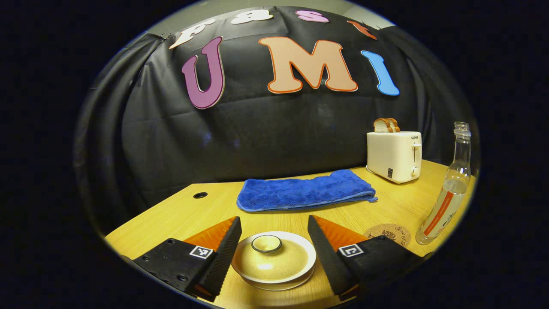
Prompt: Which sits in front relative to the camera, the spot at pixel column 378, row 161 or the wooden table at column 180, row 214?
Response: the wooden table at column 180, row 214

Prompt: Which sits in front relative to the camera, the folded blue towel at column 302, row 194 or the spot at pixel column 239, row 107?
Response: the folded blue towel at column 302, row 194

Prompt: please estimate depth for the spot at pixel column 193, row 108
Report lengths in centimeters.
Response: 44.7 cm

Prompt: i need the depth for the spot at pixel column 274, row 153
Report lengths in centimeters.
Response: 48.2 cm

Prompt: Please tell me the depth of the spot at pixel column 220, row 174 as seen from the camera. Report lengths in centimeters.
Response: 52.5 cm

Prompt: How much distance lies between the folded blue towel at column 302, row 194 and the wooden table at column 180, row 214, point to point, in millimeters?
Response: 316 mm

